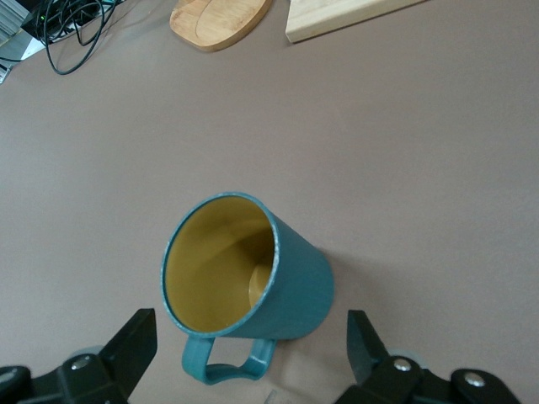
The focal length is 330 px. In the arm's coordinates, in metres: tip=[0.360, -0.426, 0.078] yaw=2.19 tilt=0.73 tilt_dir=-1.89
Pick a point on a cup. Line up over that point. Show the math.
Cup: at (242, 277)
Going straight down, the gripper lands at: (251, 329)
Error right in the picture ≈ -0.051 m
Error up in the picture ≈ 0.050 m
Picture right, in the arm's axes = (cos(yaw), sin(yaw)) = (cos(2.19), sin(2.19)) = (-0.580, 0.814)
Picture up, in the arm's axes = (-sin(yaw), cos(yaw)) = (-0.814, -0.580)
Move = error right * picture right + error up * picture up = -0.051 * (-0.580, 0.814) + 0.050 * (-0.814, -0.580) = (-0.011, -0.071) m
Target = tip + move = (0.360, -0.426) + (-0.011, -0.071) = (0.349, -0.497) m
Length of the move = sqrt((-0.011)^2 + (-0.071)^2) = 0.072 m
Lined up already (within 0.02 m)? 0.072 >= 0.02, so no
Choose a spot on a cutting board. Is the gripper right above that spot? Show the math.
Cutting board: at (312, 17)
Going straight down, the gripper lands at: (251, 329)
Error right in the picture ≈ 0.031 m
Error up in the picture ≈ 0.324 m
Picture right, in the arm's axes = (cos(yaw), sin(yaw)) = (cos(2.19), sin(2.19)) = (-0.580, 0.814)
Picture up, in the arm's axes = (-sin(yaw), cos(yaw)) = (-0.814, -0.580)
Move = error right * picture right + error up * picture up = 0.031 * (-0.580, 0.814) + 0.324 * (-0.814, -0.580) = (-0.282, -0.163) m
Target = tip + move = (0.360, -0.426) + (-0.282, -0.163) = (0.078, -0.589) m
Length of the move = sqrt((-0.282)^2 + (-0.163)^2) = 0.326 m
Lined up (within 0.02 m)? 0.326 >= 0.02, so no
